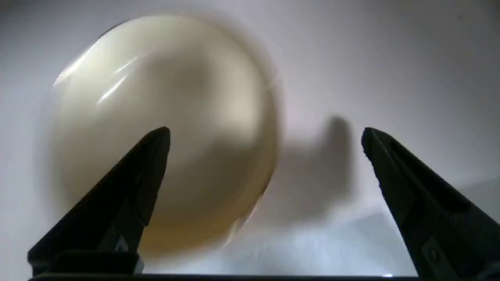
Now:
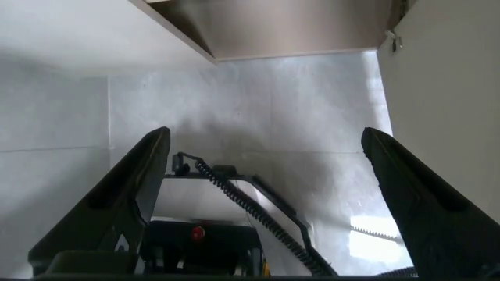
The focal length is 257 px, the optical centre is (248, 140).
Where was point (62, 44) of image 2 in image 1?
out of view
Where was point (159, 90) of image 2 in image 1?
out of view
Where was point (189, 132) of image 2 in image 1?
out of view
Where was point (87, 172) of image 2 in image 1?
out of view
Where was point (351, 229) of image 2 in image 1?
out of view
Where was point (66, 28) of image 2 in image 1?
out of view
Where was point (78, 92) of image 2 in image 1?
out of view
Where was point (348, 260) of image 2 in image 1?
out of view
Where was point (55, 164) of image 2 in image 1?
out of view
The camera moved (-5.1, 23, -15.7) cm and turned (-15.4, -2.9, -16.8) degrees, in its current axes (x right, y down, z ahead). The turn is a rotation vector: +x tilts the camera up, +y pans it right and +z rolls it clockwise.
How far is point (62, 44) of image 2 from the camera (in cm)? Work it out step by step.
Same point in image 1: out of view, so can't triangulate
Depth by eye ≈ 45.6 cm
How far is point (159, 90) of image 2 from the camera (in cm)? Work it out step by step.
Same point in image 1: out of view, so can't triangulate
Depth by eye ≈ 80.6 cm
